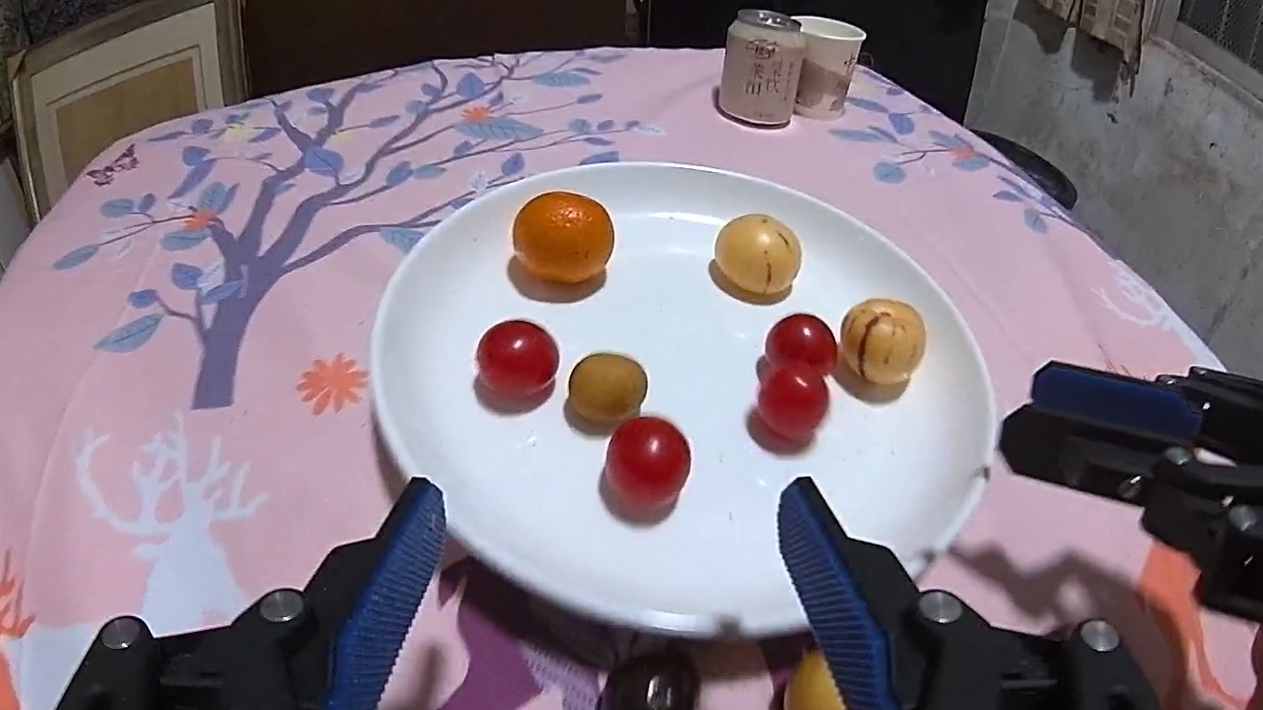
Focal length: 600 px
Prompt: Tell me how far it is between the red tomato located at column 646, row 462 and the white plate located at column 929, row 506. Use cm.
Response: 11cm.

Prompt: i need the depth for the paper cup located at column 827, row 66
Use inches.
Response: 18in.

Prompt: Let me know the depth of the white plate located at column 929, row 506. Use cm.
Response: 19cm.

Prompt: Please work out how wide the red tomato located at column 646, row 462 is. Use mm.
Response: 28mm.

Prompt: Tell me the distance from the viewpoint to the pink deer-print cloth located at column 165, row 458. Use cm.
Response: 20cm.

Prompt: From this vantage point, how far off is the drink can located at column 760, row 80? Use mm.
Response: 439mm.

